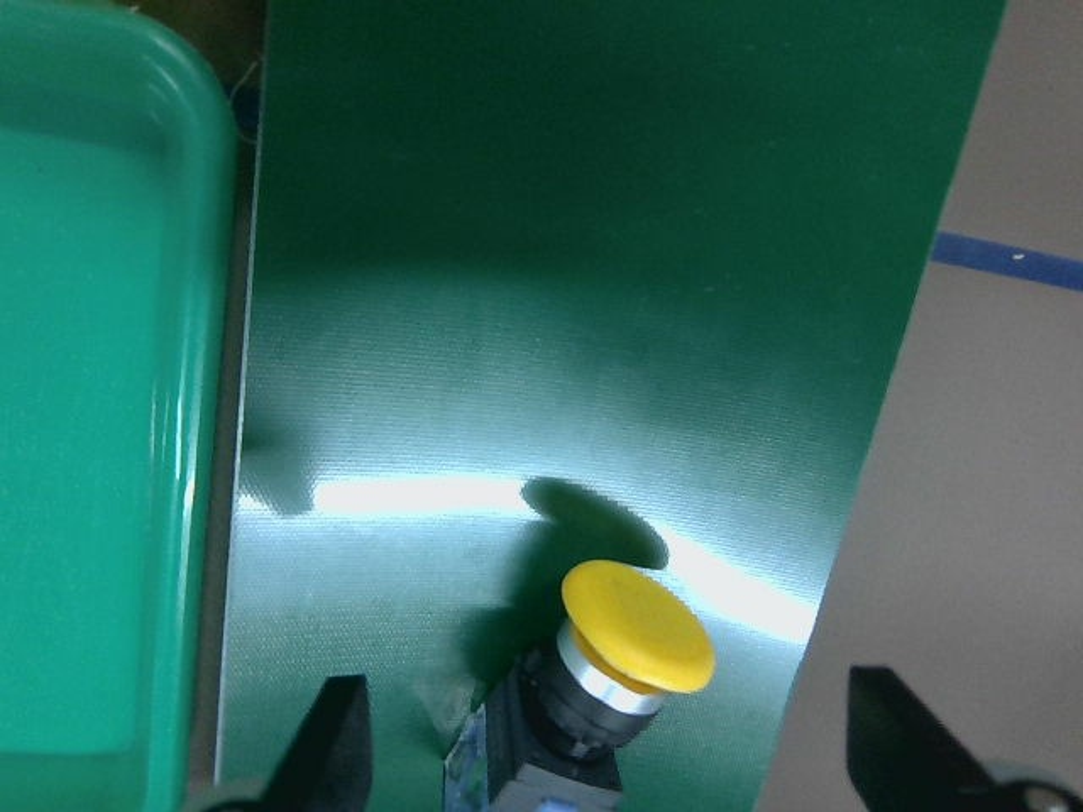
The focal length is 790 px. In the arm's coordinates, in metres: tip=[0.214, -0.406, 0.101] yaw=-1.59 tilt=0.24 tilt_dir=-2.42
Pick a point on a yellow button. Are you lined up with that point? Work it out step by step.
Yellow button: at (633, 625)
Where the gripper would land: (597, 674)
Offset right in the picture ≈ 0.009 m
Offset up in the picture ≈ 0.009 m
Picture right, in the arm's axes = (cos(yaw), sin(yaw)) = (cos(-1.59), sin(-1.59)) = (-0.019, -1.000)
Picture up, in the arm's axes = (-sin(yaw), cos(yaw)) = (1.000, -0.019)
Move = offset right * picture right + offset up * picture up = 0.009 * (-0.019, -1.000) + 0.009 * (1.000, -0.019) = (0.009, -0.009) m
Target = tip + move = (0.214, -0.406) + (0.009, -0.009) = (0.223, -0.415) m
Length of the move = sqrt(0.009^2 + (-0.009)^2) = 0.013 m
Lined up (within 0.02 m)? 0.013 < 0.02, so yes
